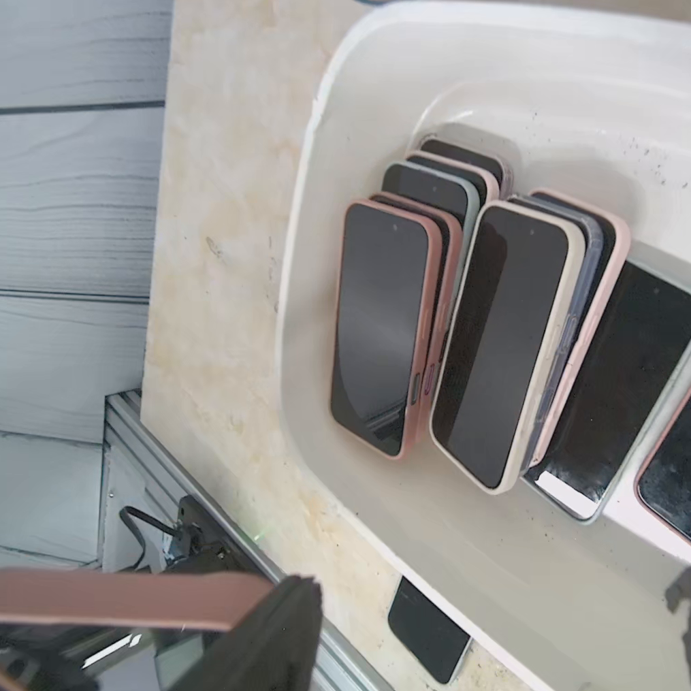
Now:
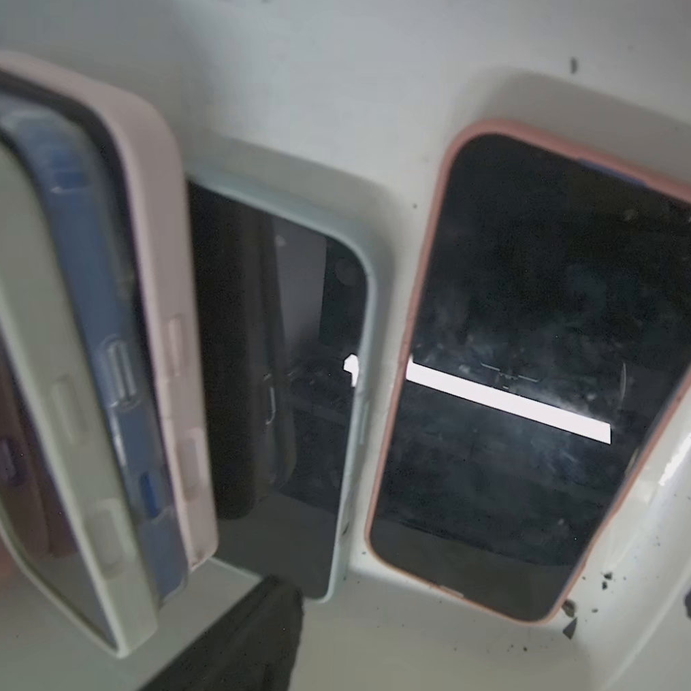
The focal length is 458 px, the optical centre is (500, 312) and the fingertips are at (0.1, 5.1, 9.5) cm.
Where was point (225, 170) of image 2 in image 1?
[635, 255]
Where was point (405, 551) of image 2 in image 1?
[660, 496]
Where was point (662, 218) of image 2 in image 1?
out of view
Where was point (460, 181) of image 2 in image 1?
out of view
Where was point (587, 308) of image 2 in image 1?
out of view
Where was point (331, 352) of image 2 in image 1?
[663, 351]
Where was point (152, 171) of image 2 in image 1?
[622, 248]
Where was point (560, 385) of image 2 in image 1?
out of view
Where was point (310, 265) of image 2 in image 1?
[670, 303]
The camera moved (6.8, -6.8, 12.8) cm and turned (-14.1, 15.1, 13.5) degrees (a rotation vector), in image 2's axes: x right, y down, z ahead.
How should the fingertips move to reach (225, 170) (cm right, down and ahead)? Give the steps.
In image 1: (635, 255)
Lens distortion: small
With the camera's turn undone = (635, 255) rotated by (14.1, -15.1, -13.5) degrees = (485, 122)
Disparity in x = 485 − 225 = 260 px
Pixels from centre = 485 − 500 = -15 px
Depth = (focal length × move right − pixels from centre × move ahead) ÷ disparity = (458 × 6.8 − (-15) × 12.8) ÷ 260 = (3114.4 − (-192)) ÷ 260 = 3306.4 ÷ 260 = 12.7 cm
Right of the camera ≈ -7.6 cm
Down from the camera ≈ -3.7 cm
From the fingertips = (right, down, depth) − fingertips = (-7.6, -3.7, 12.7) − (0.1, 5.1, 9.5) = (-7.7, -8.8, 3.2) cm
If I closed now, would that point be between the fingertips? no
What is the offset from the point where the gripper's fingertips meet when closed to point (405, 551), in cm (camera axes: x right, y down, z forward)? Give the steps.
In image 1: (660, 496)
Lens distortion: small
With the camera's turn undone = (660, 496) rotated by (14.1, -15.1, -13.5) degrees = (550, 345)
Disparity in y = 345 − 551 = -206 px
Pixels from centre = 345 − 312 = 33 px
Depth = (focal length × move down − pixels from centre × move ahead) ÷ disparity = (458 × (-6.8) − 33 × 12.8) ÷ (-206) = (-3114.4 − 422.4) ÷ (-206) = -3536.8 ÷ (-206) = 17.2 cm
Right of the camera ≈ -3.6 cm
Down from the camera ≈ 8.3 cm
From the fingertips = (right, down, depth) − fingertips = (-3.6, 8.3, 17.2) − (0.1, 5.1, 9.5) = (-3.7, 3.2, 7.7) cm
If I closed now, would that point be between the fingertips? no
